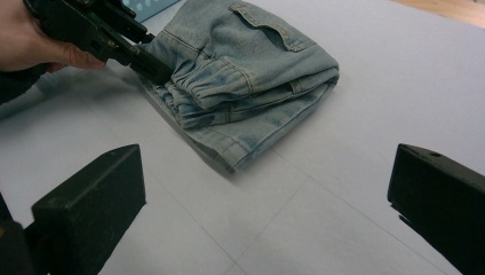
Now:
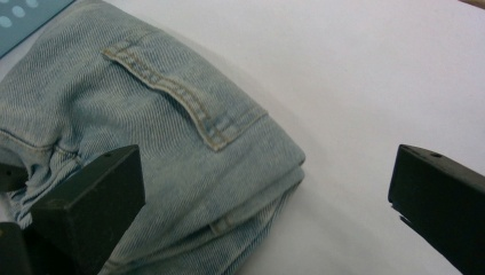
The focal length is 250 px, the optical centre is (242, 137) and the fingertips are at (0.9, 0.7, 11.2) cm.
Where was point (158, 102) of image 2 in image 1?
[259, 33]
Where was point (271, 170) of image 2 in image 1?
[324, 62]
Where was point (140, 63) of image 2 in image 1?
[248, 14]
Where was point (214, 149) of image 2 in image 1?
[294, 50]
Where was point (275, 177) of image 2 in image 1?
[326, 65]
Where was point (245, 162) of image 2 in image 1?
[311, 57]
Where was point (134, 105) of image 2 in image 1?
[245, 34]
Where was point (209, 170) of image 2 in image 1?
[292, 59]
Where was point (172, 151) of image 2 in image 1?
[266, 56]
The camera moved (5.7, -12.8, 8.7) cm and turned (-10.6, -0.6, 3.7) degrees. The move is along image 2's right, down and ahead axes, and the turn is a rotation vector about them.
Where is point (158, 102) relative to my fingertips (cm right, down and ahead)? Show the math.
Match in image 1: (259, 33)
Lens distortion: small
With the camera's turn undone = (259, 33) rotated by (10.6, 0.6, -3.7) degrees = (254, -28)
Disparity in y = -28 - 102 = -130 px
Pixels from centre = -28 - 137 = -165 px
Depth = (focal length × move down - pixels from centre × move ahead) / disparity = (250 × (-12.8) - (-165) × 8.7) / (-130) = (-3200 - (-1435.5)) / (-130) = -1764.5 / (-130) = 13.6 cm
Right of the camera = (x - centre x) × depth / focal length = (158 - 242) × 13.6 / 250 = -4.6 cm
Down from the camera = (y - centre y) × depth / focal length = (102 - 137) × 13.6 / 250 = -1.9 cm
Offset = (right, down, depth) - fingertips = (-4.6, -1.9, 13.6) - (0.9, 0.7, 11.2) = (-5.5, -2.6, 2.4) cm
Between the fingers? no
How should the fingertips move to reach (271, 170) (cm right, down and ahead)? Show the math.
Match in image 1: (324, 62)
Lens distortion: small
With the camera's turn undone = (324, 62) rotated by (10.6, 0.6, -3.7) degrees = (327, 2)
Disparity in y = 2 - 170 = -168 px
Pixels from centre = 2 - 137 = -135 px
Depth = (focal length × move down - pixels from centre × move ahead) / disparity = (250 × (-12.8) - (-135) × 8.7) / (-168) = (-3200 - (-1174.5)) / (-168) = -2025.5 / (-168) = 12.1 cm
Right of the camera = (x - centre x) × depth / focal length = (271 - 242) × 12.1 / 250 = 1.4 cm
Down from the camera = (y - centre y) × depth / focal length = (170 - 137) × 12.1 / 250 = 1.6 cm
Offset = (right, down, depth) - fingertips = (1.4, 1.6, 12.1) - (0.9, 0.7, 11.2) = (0.5, 0.9, 0.9) cm
Between the fingers? maybe
